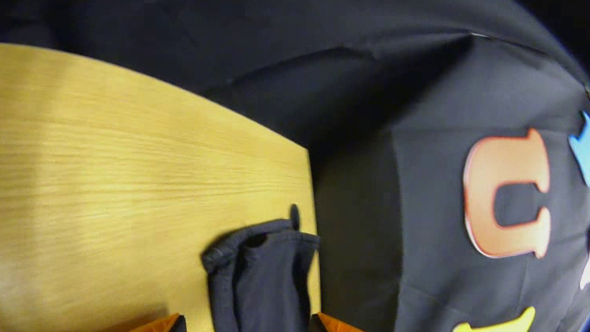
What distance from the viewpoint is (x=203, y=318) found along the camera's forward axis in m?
0.15

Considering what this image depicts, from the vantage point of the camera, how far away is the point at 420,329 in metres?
0.40

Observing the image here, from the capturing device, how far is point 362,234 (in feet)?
1.55

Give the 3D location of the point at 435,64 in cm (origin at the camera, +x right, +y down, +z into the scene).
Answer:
(31.1, -26.9, 45.1)

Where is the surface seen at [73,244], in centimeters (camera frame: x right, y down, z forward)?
(-10.4, 3.6, 7.9)

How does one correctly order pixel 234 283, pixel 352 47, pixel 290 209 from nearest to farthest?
1. pixel 234 283
2. pixel 290 209
3. pixel 352 47

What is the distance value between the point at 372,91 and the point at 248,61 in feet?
0.88

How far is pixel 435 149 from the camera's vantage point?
444 mm

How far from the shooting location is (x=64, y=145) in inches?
3.35

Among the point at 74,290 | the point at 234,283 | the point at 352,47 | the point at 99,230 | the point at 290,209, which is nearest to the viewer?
the point at 74,290

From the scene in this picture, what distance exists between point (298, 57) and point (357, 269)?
0.52 m

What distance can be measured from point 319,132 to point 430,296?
1.510 ft

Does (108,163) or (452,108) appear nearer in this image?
(108,163)

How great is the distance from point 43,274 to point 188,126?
0.16 m

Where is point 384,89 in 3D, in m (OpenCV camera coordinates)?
(0.190, -0.189, 0.493)

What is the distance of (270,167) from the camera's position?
332 millimetres

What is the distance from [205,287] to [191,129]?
0.474 ft

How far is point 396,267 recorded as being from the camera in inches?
17.25

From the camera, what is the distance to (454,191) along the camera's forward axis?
0.43 meters

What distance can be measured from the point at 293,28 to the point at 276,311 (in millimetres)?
553

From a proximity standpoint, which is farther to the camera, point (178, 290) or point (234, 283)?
point (234, 283)

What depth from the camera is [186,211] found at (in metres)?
0.17

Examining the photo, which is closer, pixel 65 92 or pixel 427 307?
pixel 65 92
